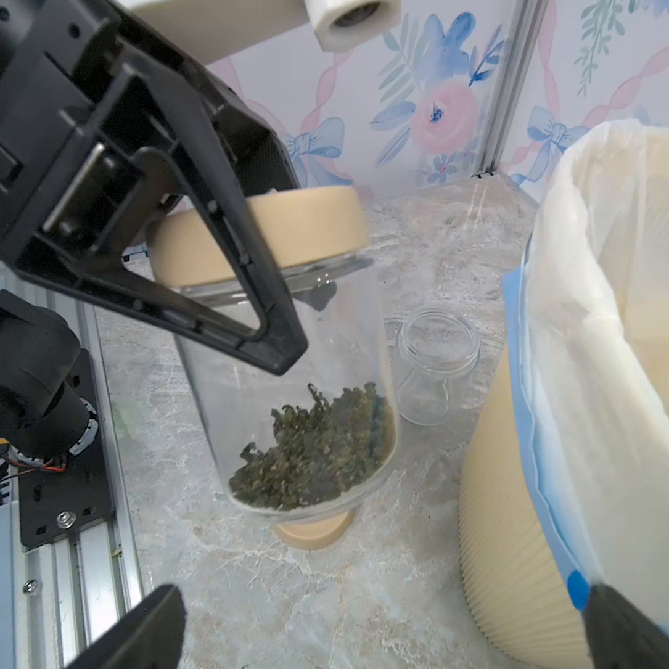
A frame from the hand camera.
gripper advance to level with the jar at [303, 430]: 2.9 inches
the tan lid at [311, 222] offset above or below gripper aim (wrist camera): 2.6 inches up
the tan lid at [311, 222] depth along approach from the gripper tips: 3.2 inches
required lateral move for the tan lid at [311, 222]: left
